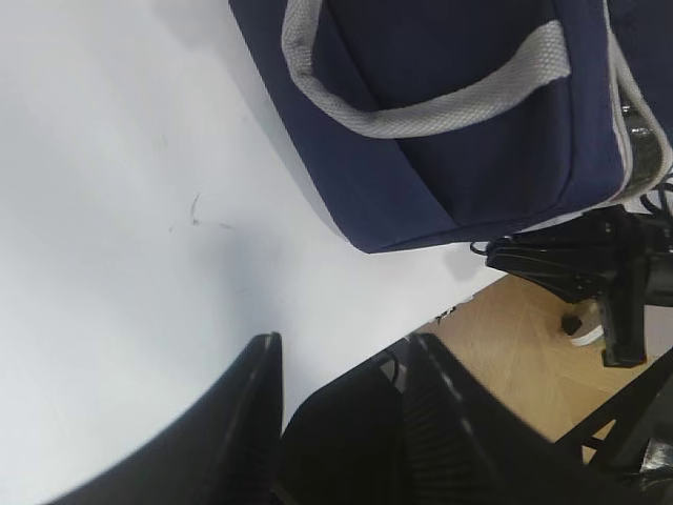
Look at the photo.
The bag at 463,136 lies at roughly 246 mm from the camera.
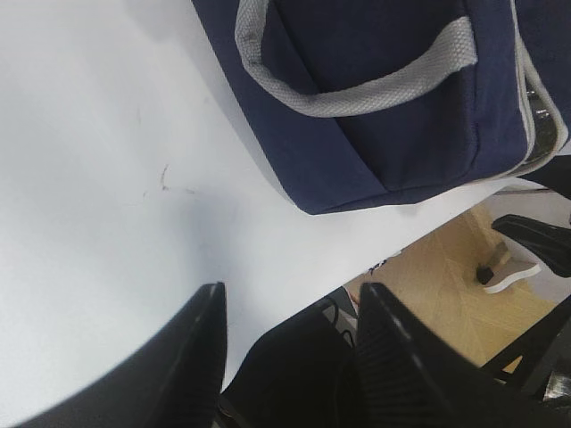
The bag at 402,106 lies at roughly 236 mm from the camera.
